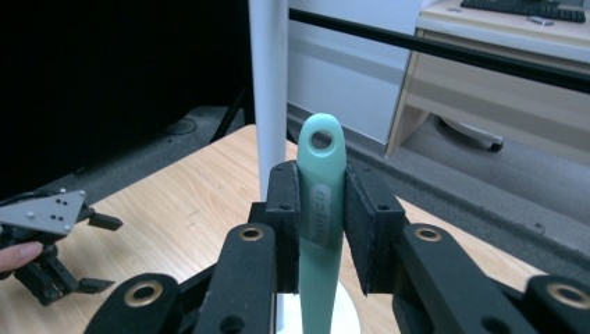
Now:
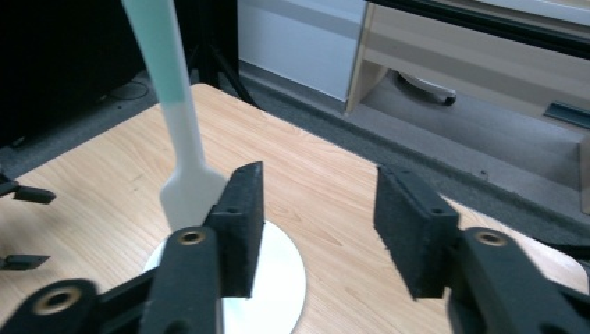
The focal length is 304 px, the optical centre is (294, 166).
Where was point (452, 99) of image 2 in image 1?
[500, 146]
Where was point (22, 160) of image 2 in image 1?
[82, 186]
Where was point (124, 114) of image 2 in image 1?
[173, 148]
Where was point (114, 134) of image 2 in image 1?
[175, 169]
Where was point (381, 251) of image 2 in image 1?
hidden
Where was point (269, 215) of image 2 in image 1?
hidden
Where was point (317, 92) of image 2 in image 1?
[358, 134]
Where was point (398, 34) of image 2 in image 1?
[443, 80]
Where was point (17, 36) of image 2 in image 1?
[95, 79]
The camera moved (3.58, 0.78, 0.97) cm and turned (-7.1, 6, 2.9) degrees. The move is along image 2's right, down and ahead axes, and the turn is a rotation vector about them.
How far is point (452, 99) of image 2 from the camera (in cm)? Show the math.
Same point in image 1: (500, 146)
Lens distortion: small
Without the rotation = (500, 146) rotated by (7.1, -6, -2.9) degrees = (457, 101)
Parallax in x = 457 - 452 = 5 px, too small to triangulate
Estimated depth ~ 178.8 cm
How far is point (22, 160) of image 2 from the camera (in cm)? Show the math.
Same point in image 1: (82, 186)
Lens distortion: small
Without the rotation = (82, 186) rotated by (7.1, -6, -2.9) degrees = (32, 161)
Parallax in x = 32 - 22 = 10 px
Pixels from centre = 32 - 294 = -262 px
Depth = (focal length * move right - pixels from centre * move ahead) / parallax = (304 * 3.58 - (-262) * 0.97) / 10 = (1088.32 - (-254.14)) / 10 = 1342.46 / 10 = 134.2 cm
